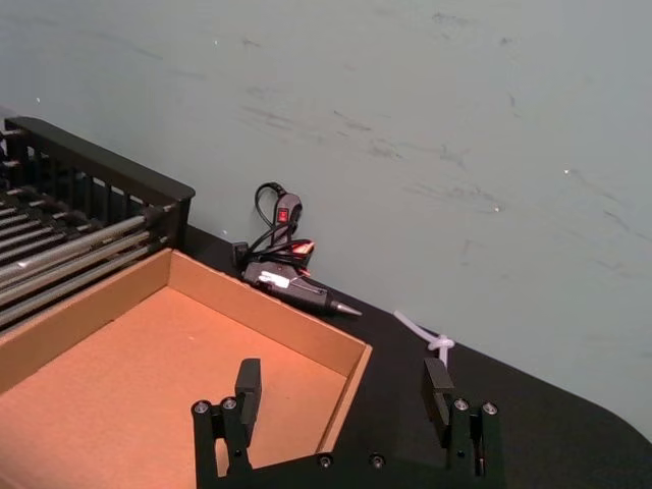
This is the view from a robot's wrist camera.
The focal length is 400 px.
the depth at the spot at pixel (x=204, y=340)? 33.1cm
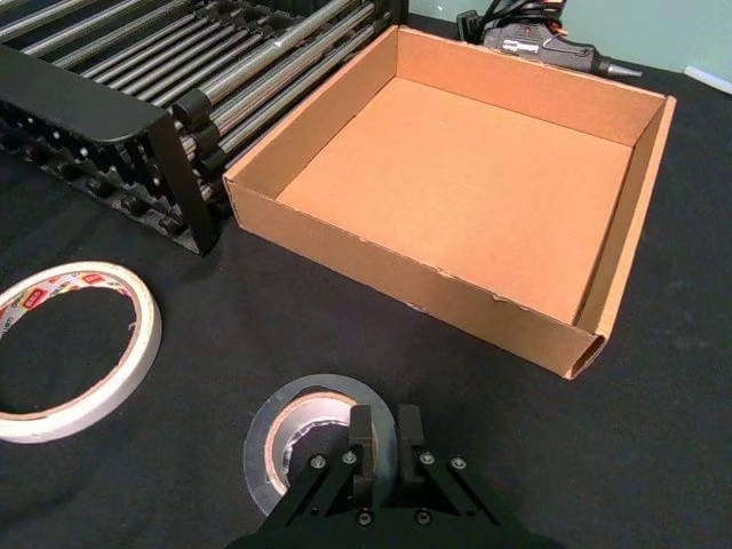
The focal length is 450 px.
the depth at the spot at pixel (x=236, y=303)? 23.7cm
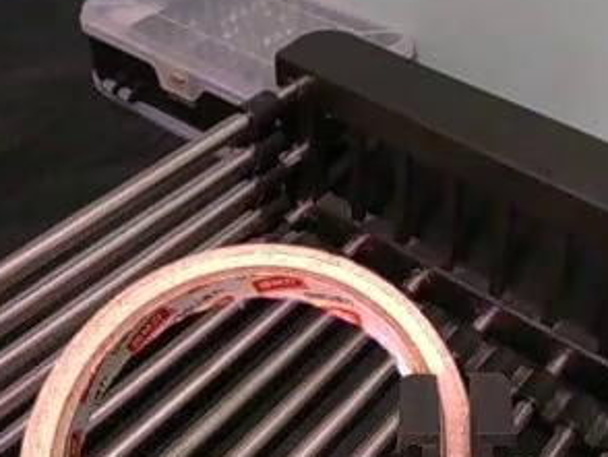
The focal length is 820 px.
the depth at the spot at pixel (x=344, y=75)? 30.3cm
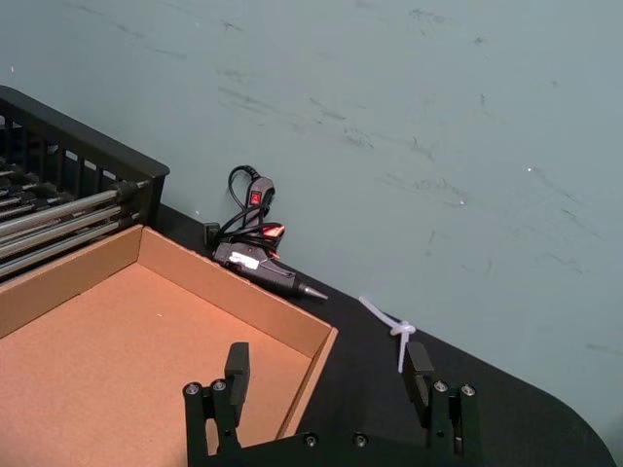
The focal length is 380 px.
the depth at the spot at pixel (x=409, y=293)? 41.6cm
